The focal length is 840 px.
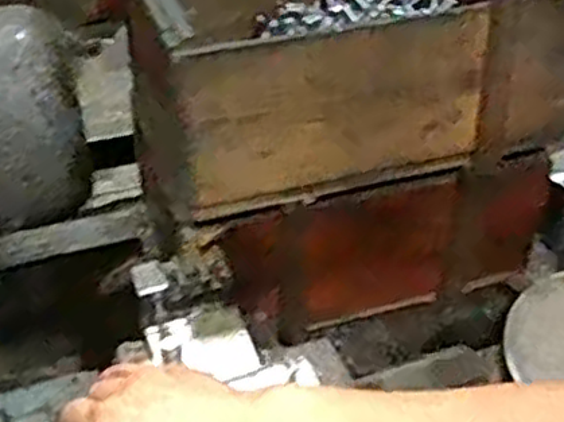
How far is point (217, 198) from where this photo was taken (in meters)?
0.67

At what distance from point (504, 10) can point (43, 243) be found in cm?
56.6

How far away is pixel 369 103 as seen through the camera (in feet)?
2.21

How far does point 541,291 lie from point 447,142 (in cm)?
14.9

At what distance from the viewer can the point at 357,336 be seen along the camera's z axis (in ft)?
2.69

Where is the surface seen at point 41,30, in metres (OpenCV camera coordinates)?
(-0.207, -0.156, 0.733)

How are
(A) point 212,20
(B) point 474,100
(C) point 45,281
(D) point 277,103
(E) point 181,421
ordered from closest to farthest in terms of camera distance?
(E) point 181,421 < (D) point 277,103 < (B) point 474,100 < (A) point 212,20 < (C) point 45,281

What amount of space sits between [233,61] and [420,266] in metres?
0.32

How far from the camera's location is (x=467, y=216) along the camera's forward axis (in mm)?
826

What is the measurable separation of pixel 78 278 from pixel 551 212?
2.568 feet

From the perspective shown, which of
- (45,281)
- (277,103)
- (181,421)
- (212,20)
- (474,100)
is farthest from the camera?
(45,281)

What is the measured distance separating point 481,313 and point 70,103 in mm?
448

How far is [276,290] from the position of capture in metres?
0.77

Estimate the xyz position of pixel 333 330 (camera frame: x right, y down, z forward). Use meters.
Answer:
(0.049, 0.114, 0.809)

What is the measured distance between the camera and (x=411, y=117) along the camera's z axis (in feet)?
2.29

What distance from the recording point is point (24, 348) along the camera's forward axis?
1.33 metres

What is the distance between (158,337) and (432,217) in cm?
31.0

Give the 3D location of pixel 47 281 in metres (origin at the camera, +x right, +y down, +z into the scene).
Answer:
(-0.364, 0.108, 1.352)

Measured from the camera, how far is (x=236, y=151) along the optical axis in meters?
0.64

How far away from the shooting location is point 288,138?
0.66m

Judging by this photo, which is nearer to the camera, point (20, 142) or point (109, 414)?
point (109, 414)

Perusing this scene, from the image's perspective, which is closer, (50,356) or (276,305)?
(276,305)

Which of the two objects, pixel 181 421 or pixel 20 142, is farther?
pixel 20 142
